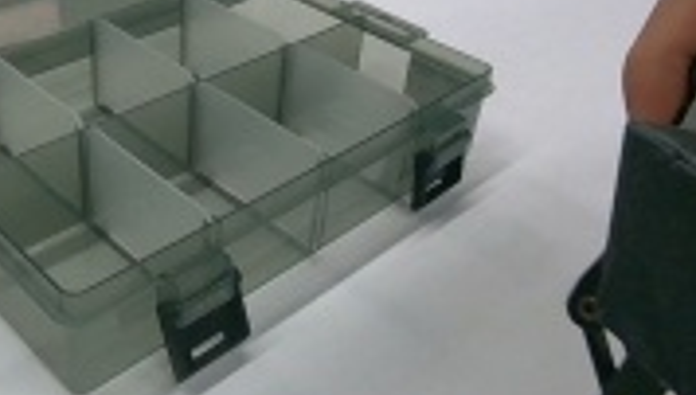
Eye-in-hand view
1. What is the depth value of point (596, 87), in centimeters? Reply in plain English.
Relative to the camera, point (596, 87) sits at a depth of 42.3 cm.
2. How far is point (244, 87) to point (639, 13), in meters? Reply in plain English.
The straight-line distance between point (244, 87) and point (639, 13) is 0.285 m.
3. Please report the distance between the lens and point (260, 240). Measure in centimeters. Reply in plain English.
The depth of point (260, 240) is 25.9 cm.
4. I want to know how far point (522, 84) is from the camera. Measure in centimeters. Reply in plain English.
Seen from the camera, point (522, 84) lies at a depth of 41.6 cm.
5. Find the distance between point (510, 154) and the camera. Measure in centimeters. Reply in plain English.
The z-distance from the camera to point (510, 154) is 36.5 cm.
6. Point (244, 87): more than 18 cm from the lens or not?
Yes
